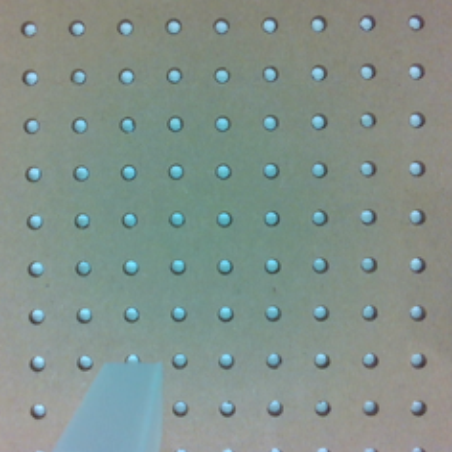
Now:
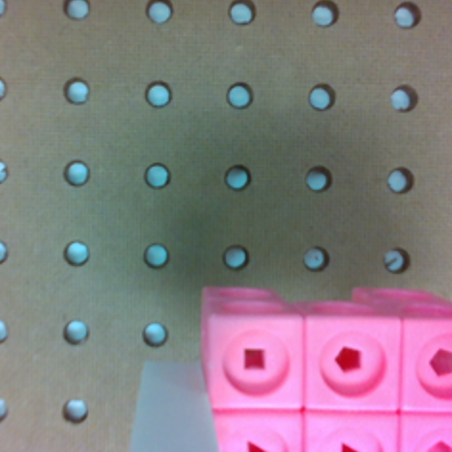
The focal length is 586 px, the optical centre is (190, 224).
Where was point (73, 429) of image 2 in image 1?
out of view
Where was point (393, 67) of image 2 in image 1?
[171, 390]
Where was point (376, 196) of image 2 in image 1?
out of view
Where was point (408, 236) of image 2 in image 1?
out of view
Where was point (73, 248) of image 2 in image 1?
out of view
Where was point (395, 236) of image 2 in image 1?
out of view
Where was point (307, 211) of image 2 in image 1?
out of view
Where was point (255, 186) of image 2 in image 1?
out of view
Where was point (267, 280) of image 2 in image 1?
out of view
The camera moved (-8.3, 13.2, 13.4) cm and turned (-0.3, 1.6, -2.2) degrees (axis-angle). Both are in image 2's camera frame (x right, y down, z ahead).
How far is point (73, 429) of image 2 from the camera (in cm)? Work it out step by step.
Match in image 1: out of view, so can't triangulate
Depth by eye ≈ 18.2 cm
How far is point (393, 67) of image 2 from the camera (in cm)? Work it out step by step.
Match in image 1: (171, 390)
Lens distortion: small
Corrected for the turn = (171, 390) rotated by (0.3, -1.6, 2.2) degrees = (148, 386)
Shift in y = 386 − 67 = 319 px
Pixels from centre = 386 − 224 = 162 px
Depth = (focal length × move down − pixels from centre × move ahead) ÷ shift = (586 × 13.2 − 162 × 13.4) ÷ 319 = (7735.2 − 2170.8) ÷ 319 = 5564.4 ÷ 319 = 17.4 cm
